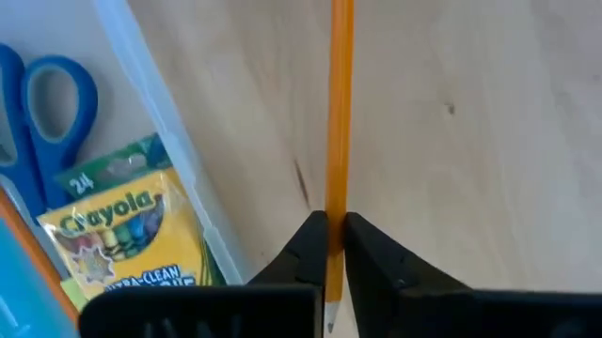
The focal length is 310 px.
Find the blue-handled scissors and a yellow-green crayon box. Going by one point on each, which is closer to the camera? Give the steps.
Blue-handled scissors: pixel (44, 150), depth ~ 16.7 cm
Yellow-green crayon box: pixel (124, 234), depth ~ 14.7 cm
Depths: 14.7 < 16.7
Closer to the camera: yellow-green crayon box
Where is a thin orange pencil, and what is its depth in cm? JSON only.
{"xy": [341, 29], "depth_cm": 9.9}
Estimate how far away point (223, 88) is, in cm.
16.7
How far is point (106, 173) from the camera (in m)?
0.17
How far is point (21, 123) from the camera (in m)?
0.17
